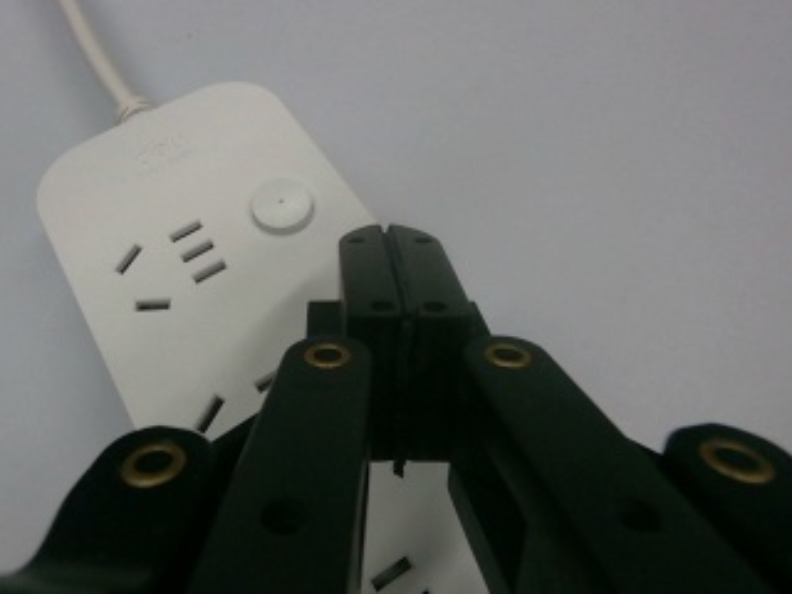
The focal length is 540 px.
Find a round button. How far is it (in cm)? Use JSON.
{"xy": [283, 199], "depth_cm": 12.6}
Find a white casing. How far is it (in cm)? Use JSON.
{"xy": [214, 164], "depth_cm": 13.3}
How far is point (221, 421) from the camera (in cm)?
10.5
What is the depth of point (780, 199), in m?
0.163
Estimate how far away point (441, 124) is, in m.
0.178
